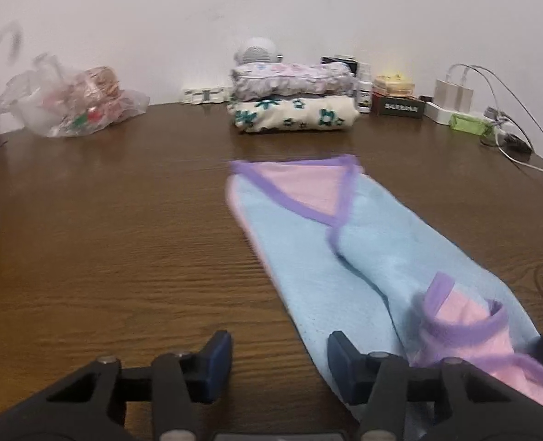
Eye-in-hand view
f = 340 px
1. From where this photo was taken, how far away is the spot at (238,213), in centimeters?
roughly 27.3 cm
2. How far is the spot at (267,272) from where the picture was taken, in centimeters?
roughly 21.4 cm
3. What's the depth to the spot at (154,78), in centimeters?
roughly 62.4 cm
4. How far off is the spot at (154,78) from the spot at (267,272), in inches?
roughly 22.6 in
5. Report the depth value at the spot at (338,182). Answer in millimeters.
roughly 313 mm
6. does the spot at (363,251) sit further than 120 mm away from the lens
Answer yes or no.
yes
